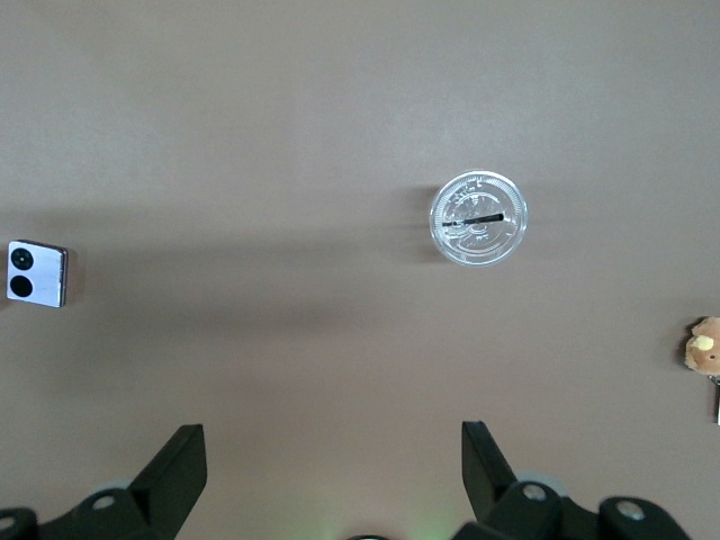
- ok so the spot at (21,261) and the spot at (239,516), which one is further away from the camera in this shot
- the spot at (239,516)
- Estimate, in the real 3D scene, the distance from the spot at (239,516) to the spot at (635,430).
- 61.6 cm
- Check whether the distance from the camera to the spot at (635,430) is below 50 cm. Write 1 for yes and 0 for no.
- 0
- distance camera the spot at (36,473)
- 68.8 cm
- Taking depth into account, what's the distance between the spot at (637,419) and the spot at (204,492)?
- 66.2 cm
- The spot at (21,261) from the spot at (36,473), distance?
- 35.1 cm
